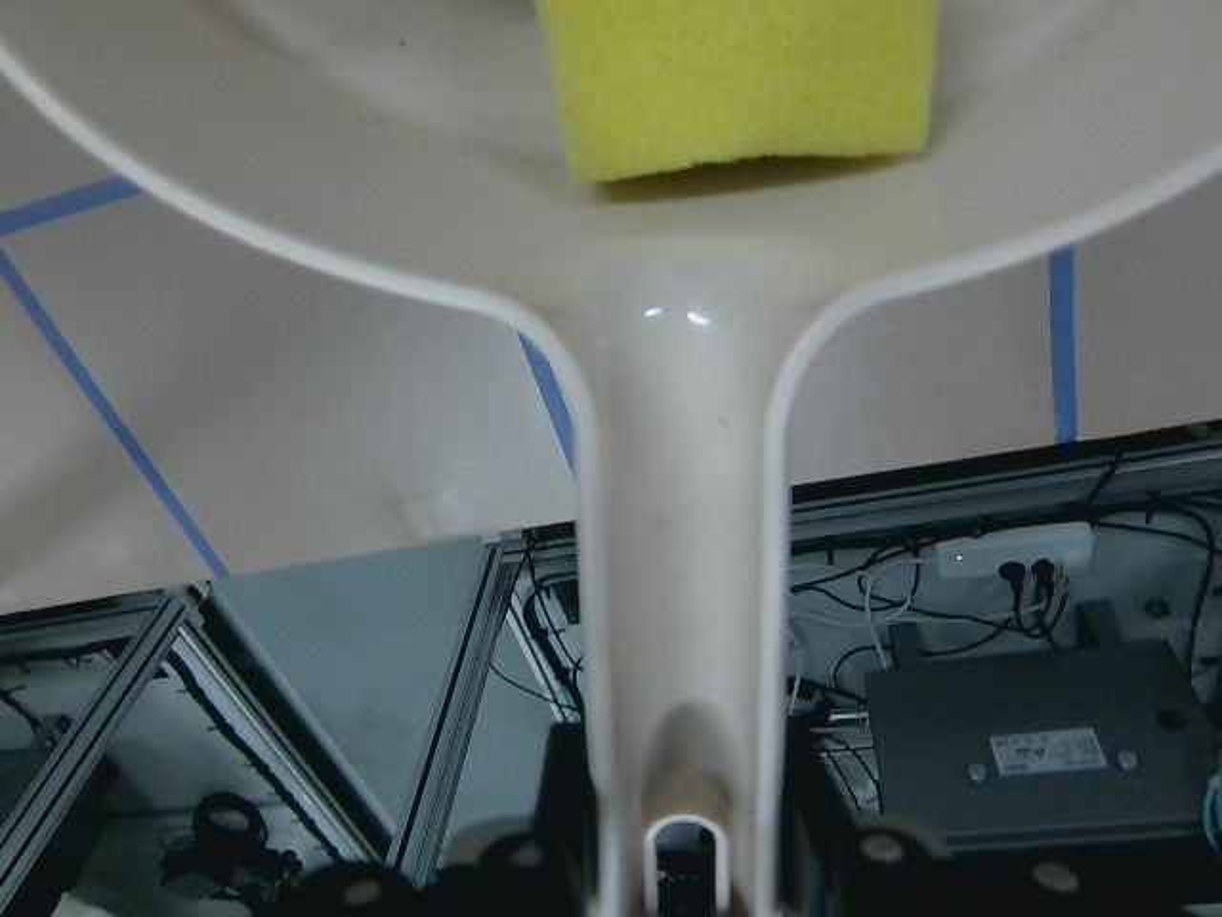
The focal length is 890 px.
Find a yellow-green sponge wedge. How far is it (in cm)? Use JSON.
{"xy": [669, 85], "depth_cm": 16.3}
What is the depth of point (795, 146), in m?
0.164
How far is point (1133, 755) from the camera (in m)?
1.158
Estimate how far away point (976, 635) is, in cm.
142.6
